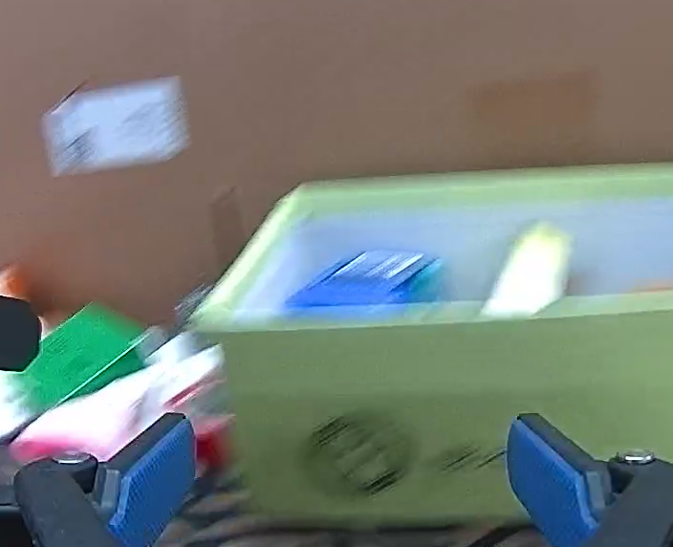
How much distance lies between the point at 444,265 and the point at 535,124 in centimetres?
9.4

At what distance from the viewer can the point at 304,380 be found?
9.37 inches

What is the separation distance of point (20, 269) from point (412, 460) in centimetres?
32.2

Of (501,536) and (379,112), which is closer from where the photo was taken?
(501,536)

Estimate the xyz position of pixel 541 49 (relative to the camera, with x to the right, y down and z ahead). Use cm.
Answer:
(11.0, -12.1, 36.0)

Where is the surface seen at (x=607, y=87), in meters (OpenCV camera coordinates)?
(0.150, -0.103, 0.365)

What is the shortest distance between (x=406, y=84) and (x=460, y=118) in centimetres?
3.4

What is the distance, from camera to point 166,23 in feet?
1.244

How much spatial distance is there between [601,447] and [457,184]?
187 mm

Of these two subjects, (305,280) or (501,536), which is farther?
(305,280)

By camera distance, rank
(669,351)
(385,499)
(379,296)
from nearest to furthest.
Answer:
(669,351), (385,499), (379,296)

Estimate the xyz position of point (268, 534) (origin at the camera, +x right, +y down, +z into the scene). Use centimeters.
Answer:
(-2.7, 10.3, 26.7)

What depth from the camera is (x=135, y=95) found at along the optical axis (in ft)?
1.305

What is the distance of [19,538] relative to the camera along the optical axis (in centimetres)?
8.2

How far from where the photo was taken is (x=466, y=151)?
1.257 ft

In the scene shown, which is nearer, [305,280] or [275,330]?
[275,330]

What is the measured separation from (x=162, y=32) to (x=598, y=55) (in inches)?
9.67

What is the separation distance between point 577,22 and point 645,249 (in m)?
0.132

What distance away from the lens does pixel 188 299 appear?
17.02 inches

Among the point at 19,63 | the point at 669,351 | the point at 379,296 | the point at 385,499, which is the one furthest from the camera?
the point at 19,63

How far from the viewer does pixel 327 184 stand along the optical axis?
39.7 centimetres

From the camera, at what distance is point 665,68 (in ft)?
1.179

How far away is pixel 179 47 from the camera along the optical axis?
0.383 m
